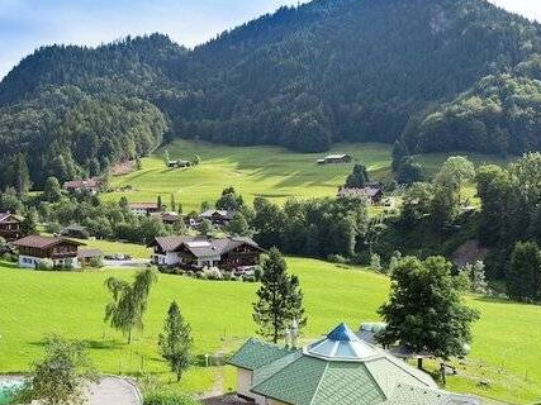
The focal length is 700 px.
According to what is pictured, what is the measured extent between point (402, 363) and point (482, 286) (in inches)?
1844

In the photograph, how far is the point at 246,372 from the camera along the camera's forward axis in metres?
36.7

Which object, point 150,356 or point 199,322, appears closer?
point 150,356

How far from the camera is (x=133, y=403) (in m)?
33.0

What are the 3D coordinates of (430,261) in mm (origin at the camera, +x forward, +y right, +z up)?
(46070, 9885, -3686)

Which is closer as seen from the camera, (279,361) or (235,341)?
(279,361)

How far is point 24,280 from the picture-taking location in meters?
62.8

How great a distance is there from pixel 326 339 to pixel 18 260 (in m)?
50.4

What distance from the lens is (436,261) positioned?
4586cm

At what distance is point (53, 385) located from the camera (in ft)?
78.8

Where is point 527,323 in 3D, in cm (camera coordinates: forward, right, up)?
(6030, 2048, -973)

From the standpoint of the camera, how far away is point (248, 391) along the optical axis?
36668mm

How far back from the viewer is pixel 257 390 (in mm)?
33145

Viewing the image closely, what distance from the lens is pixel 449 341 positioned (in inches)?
1745

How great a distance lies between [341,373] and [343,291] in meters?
37.0

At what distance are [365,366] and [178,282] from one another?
125 feet

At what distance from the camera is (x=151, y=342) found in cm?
4632

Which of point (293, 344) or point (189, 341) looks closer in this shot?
point (189, 341)

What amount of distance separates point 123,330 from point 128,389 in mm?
10237

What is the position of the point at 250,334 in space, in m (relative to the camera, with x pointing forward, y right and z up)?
(50.59, -1.54, -9.45)

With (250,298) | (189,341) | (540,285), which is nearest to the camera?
(189,341)

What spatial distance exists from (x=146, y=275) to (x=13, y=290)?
60.8 feet

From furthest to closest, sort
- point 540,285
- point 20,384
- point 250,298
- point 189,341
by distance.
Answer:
point 540,285 > point 250,298 > point 189,341 > point 20,384
